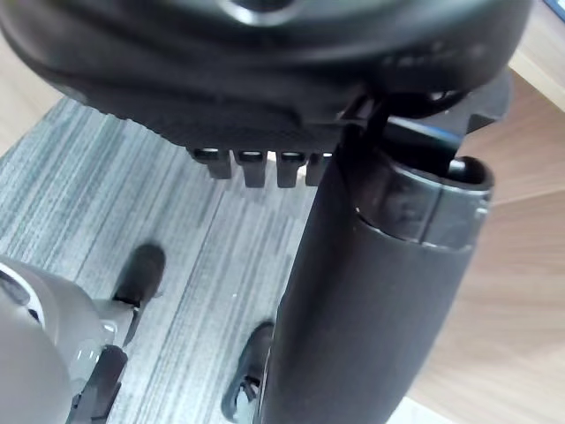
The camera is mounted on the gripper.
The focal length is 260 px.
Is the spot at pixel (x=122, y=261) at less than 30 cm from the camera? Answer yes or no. no
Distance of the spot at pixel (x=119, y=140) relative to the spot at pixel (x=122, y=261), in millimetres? 251 mm
